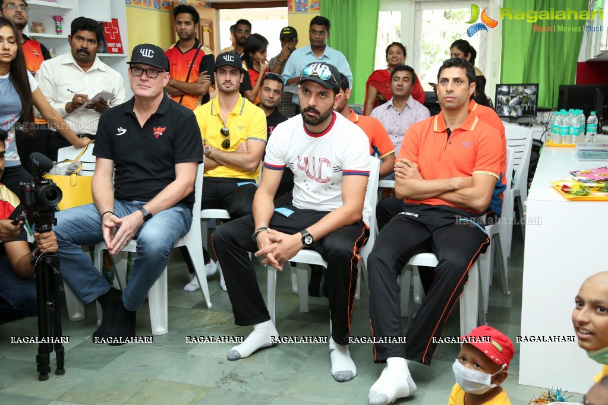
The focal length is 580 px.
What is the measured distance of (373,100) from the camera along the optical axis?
4.79m

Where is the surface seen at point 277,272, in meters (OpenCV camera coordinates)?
(-0.16, 0.42, 3.53)

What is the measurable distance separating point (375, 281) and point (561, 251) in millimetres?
657

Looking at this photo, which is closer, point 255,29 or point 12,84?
point 12,84

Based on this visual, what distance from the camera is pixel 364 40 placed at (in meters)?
6.32

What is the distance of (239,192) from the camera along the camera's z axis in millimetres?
3070

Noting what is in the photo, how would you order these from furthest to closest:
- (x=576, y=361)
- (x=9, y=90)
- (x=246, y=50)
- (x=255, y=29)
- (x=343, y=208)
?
(x=255, y=29) → (x=246, y=50) → (x=9, y=90) → (x=343, y=208) → (x=576, y=361)

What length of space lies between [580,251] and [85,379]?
72.8 inches

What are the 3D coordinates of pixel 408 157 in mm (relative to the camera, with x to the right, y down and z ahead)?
(464, -200, 2600)

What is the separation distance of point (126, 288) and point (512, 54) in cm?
490

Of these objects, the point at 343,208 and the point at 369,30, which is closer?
the point at 343,208

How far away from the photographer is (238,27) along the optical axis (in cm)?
518

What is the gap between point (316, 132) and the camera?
2500 mm

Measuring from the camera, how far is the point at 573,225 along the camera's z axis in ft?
6.52

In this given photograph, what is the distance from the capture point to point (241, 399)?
2.04m

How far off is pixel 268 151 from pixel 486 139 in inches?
36.6

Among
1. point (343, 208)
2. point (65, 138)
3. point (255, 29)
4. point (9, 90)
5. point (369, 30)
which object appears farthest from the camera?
point (255, 29)

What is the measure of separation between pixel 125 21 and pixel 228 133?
329cm

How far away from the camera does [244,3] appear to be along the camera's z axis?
7398mm

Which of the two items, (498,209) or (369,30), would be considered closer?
(498,209)

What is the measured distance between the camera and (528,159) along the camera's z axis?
11.6 ft

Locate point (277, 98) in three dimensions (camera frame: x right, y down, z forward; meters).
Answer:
(-0.17, -0.66, 3.67)

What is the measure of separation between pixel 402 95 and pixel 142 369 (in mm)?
2413
